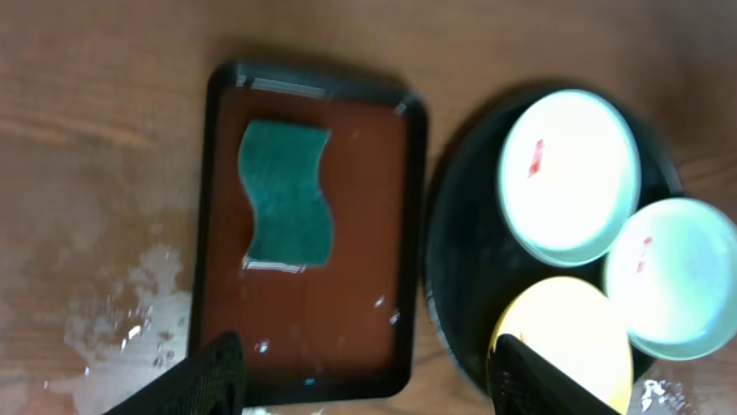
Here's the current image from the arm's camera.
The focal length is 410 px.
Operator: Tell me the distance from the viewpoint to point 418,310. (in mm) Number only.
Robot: 407
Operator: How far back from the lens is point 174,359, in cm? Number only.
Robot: 33.6
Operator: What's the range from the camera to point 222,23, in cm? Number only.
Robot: 34.8
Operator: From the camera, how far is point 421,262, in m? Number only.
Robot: 0.396
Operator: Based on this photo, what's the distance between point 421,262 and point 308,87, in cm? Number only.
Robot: 19.4
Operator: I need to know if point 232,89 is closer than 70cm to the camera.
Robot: Yes
